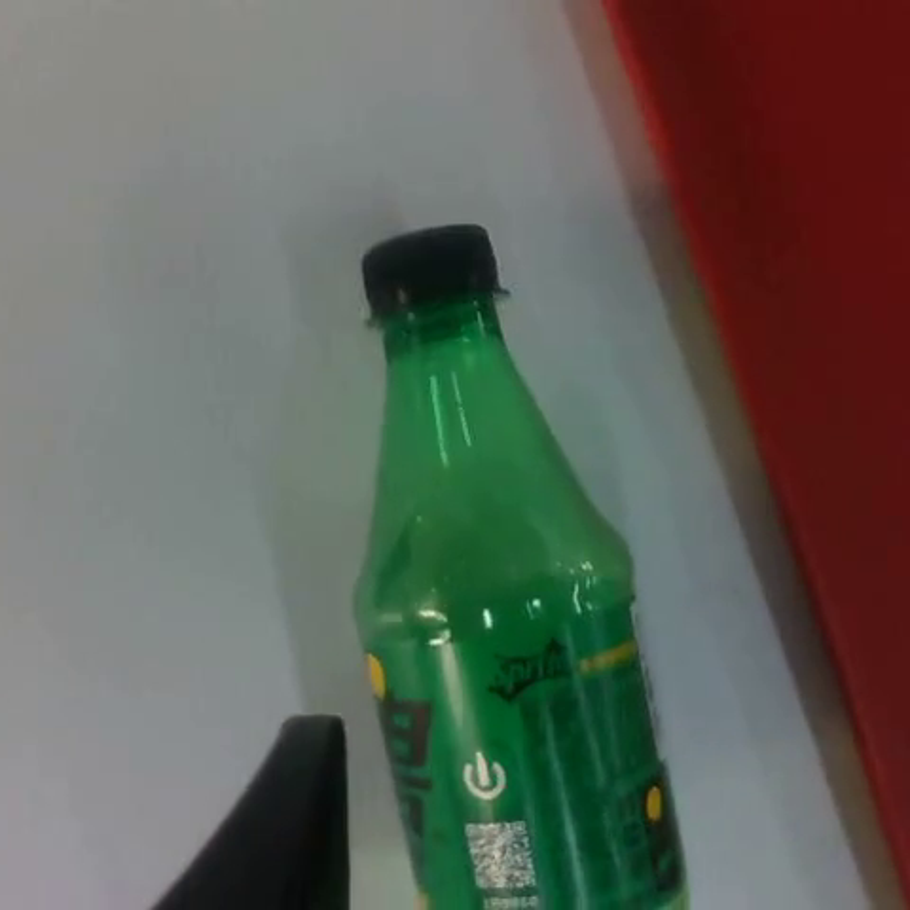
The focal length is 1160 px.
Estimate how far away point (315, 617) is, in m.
0.269
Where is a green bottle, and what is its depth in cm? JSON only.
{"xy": [495, 586], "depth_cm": 22.4}
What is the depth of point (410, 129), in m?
0.284
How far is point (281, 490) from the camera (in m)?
0.269
